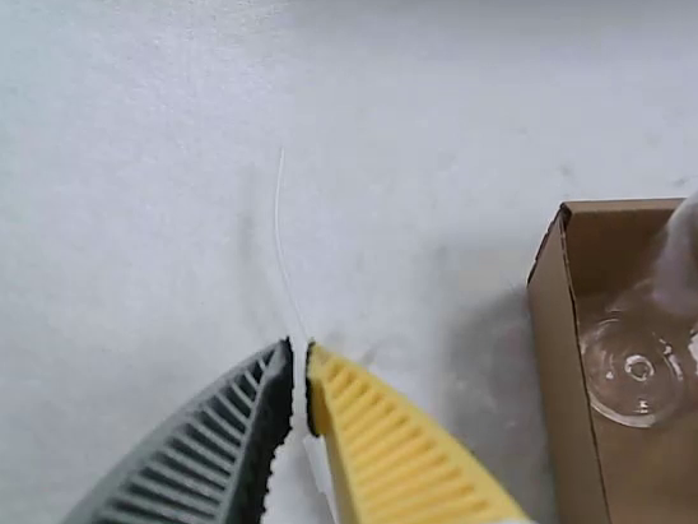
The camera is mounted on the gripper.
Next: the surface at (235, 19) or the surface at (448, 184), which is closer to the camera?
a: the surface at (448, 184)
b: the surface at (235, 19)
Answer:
a
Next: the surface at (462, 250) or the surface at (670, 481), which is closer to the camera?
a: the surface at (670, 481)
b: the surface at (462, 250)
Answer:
a
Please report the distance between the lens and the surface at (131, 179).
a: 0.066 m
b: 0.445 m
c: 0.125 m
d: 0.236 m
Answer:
d
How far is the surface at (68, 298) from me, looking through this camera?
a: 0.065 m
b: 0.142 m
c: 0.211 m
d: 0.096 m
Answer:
c
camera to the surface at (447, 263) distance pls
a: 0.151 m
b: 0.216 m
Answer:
b
